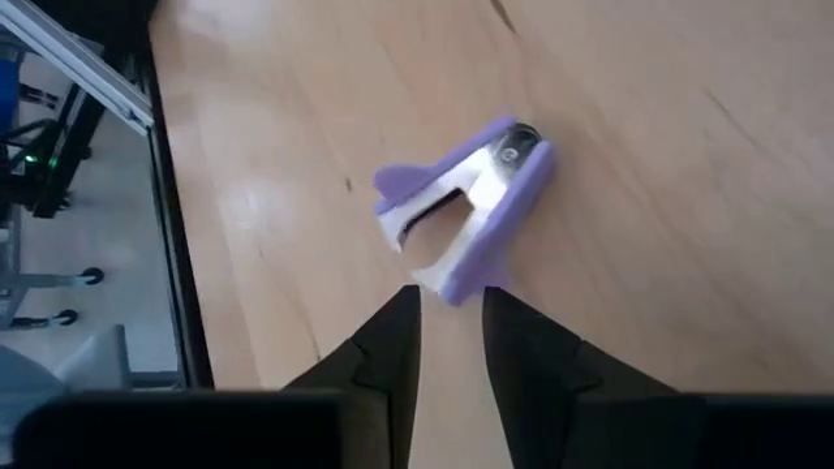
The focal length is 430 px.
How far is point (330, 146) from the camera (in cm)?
19.2
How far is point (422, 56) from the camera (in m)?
0.163
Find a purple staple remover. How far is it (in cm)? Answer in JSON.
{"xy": [499, 168], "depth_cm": 12.4}
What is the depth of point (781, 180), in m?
0.092
